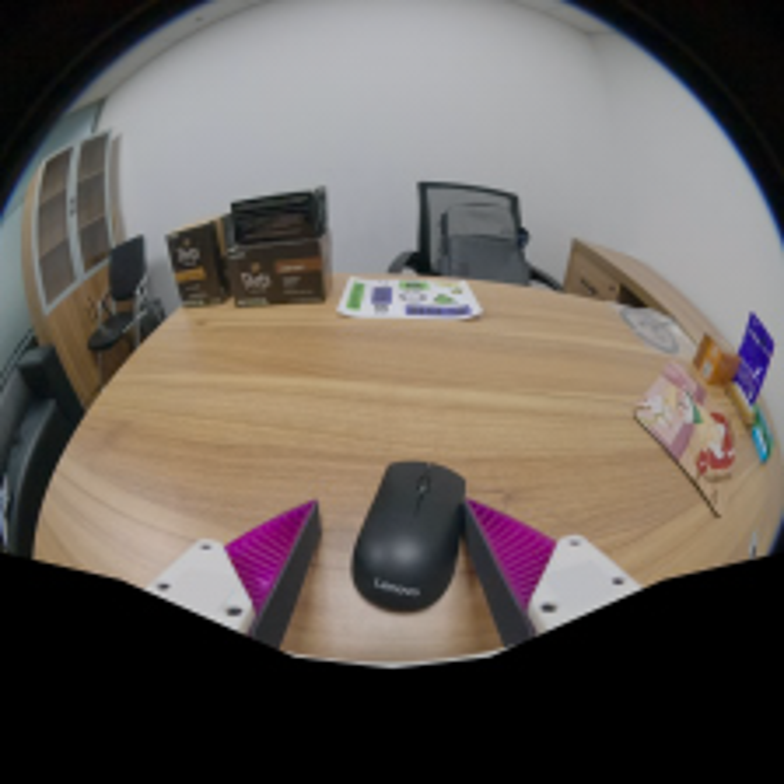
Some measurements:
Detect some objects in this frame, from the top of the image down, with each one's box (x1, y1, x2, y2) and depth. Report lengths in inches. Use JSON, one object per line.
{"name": "black chair", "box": [388, 182, 564, 290], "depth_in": 37.5}
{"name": "dark brown box", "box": [168, 217, 228, 308], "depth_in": 14.6}
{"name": "dark brown box", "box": [228, 231, 332, 308], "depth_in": 15.5}
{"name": "white paper sheet", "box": [336, 276, 483, 318], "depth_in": 17.6}
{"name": "black computer mouse", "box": [354, 462, 466, 609], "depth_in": 5.7}

